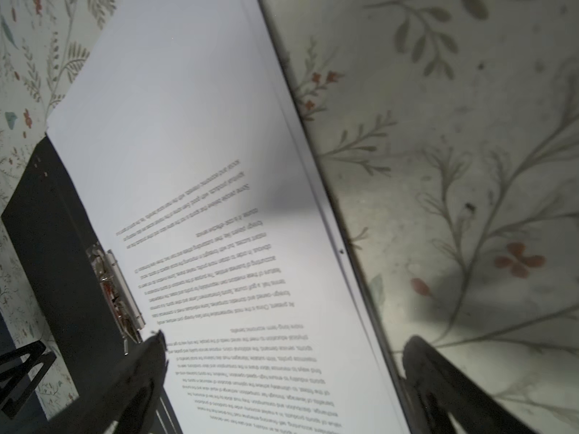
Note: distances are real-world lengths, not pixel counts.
pixel x=455, y=101 ↔ pixel x=152, y=131 distance ... 16.5 cm.
range pixel x=147, y=383 to pixel x=141, y=258 ... 13.7 cm.
pixel x=275, y=231 or pixel x=147, y=383 in front ... Pixel x=147, y=383.
camera-nearest of pixel x=141, y=258 and pixel x=455, y=101 ... Pixel x=455, y=101.
pixel x=32, y=291 z-depth ... 37.4 cm.
nearer the camera, pixel x=29, y=158 or pixel x=152, y=131 ... Pixel x=152, y=131.
pixel x=29, y=158–pixel x=275, y=231 distance ... 31.4 cm.
